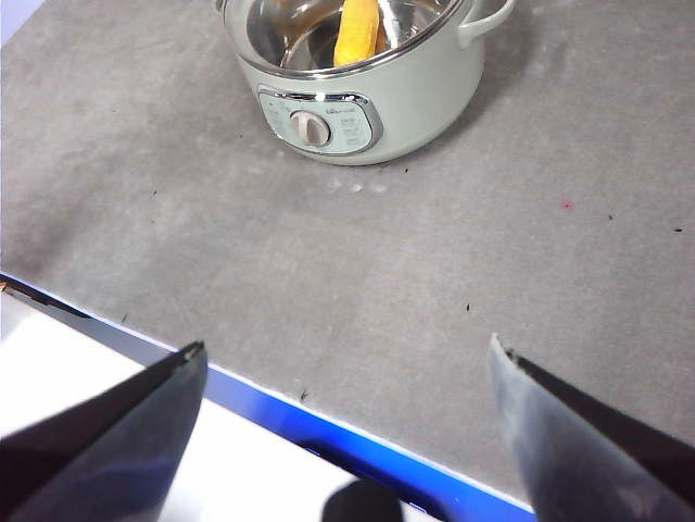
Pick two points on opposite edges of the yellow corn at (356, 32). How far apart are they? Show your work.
Physical size ≈ 4.0 cm
Edge pixels: (338, 30), (376, 36)
Apparent size = sqrt((376 - 338)^2 + (36 - 30)^2) = 38 px
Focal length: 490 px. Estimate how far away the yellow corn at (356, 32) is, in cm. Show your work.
Depth = focal length * physical size / apparent size = 490 * 4.0 / 38 = 51.6 cm
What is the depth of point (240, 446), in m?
0.419
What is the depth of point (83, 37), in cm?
77.2
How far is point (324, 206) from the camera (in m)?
0.514
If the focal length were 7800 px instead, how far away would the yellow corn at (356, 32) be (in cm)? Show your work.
Depth = focal length * physical size / apparent size = 7800 * 4.0 / 38 = 821.1 cm
